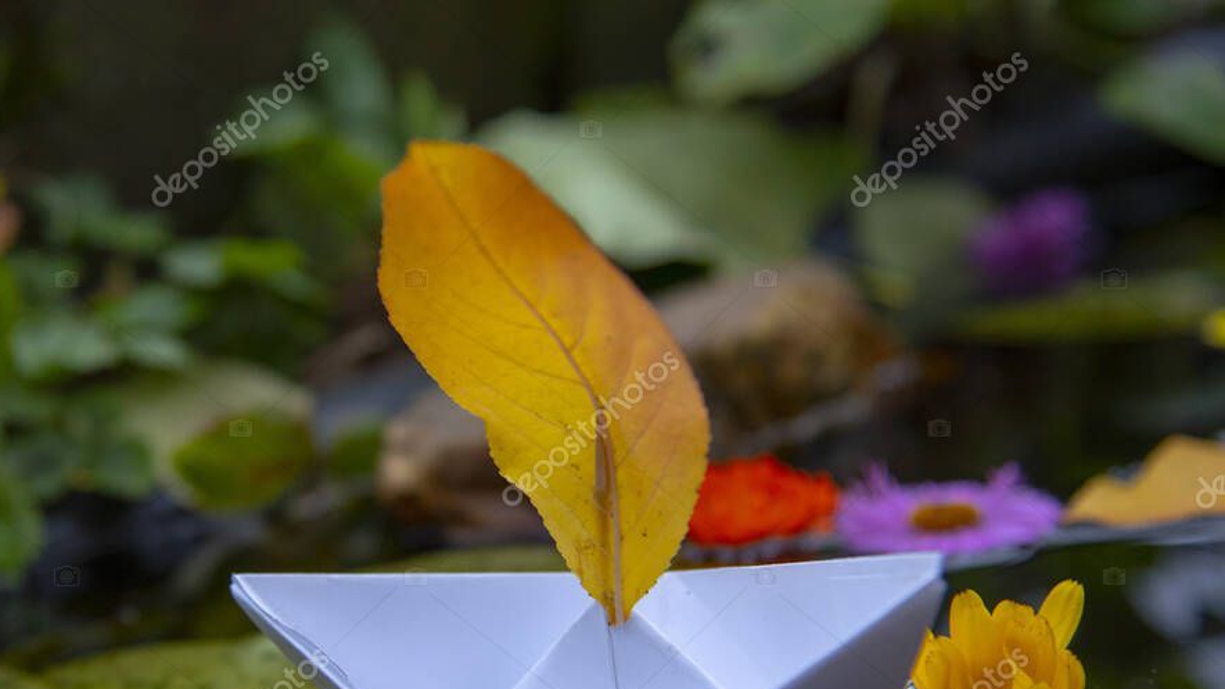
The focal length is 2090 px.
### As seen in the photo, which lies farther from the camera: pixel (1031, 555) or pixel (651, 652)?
Pixel (1031, 555).

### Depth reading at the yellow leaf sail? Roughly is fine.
15 inches.

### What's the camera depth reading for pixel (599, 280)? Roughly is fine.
14 inches.

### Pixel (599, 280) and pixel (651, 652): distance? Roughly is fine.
3 inches.

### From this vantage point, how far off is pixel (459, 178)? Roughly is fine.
14 inches.

